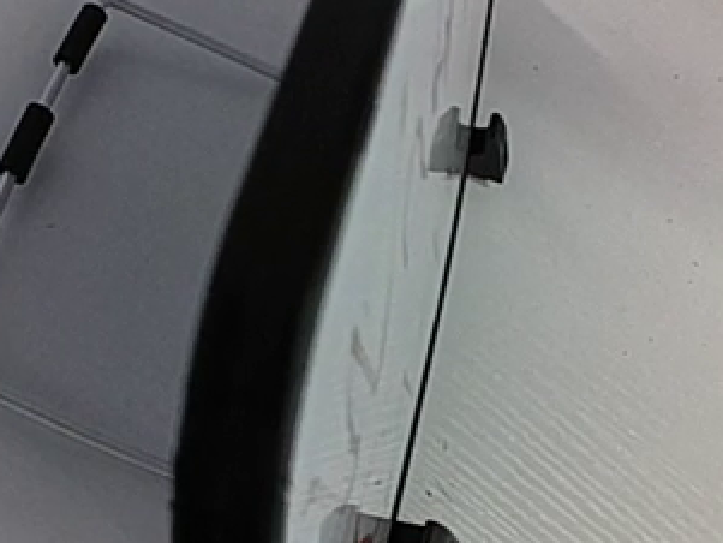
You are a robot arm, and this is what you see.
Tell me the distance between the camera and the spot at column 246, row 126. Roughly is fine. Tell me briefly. Maybe 0.30 m.
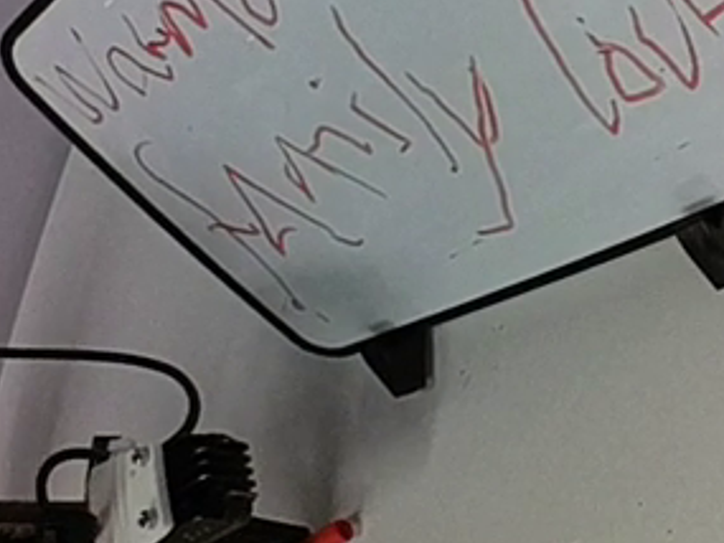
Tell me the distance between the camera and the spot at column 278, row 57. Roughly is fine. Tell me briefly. Maybe 0.29 m.
